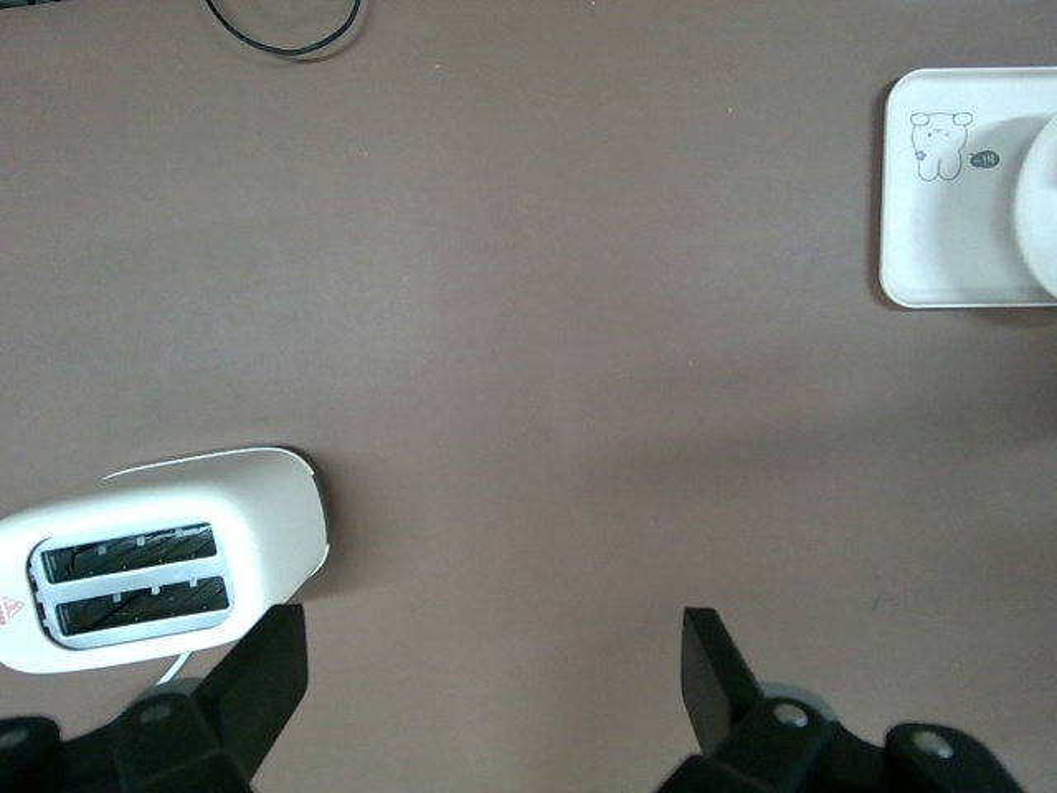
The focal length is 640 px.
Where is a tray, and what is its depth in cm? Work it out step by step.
Location: (963, 128)
Endpoints: (968, 70), (968, 306)
Span in the image = 306 - 70 = 236 px
True span ≈ 22.0 cm
Distance from the camera = focal length · true span / span in the image = 640 · 22.0 / 236 = 59.7 cm
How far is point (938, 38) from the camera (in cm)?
59.7
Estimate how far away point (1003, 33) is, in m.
0.60
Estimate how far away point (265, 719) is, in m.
0.13
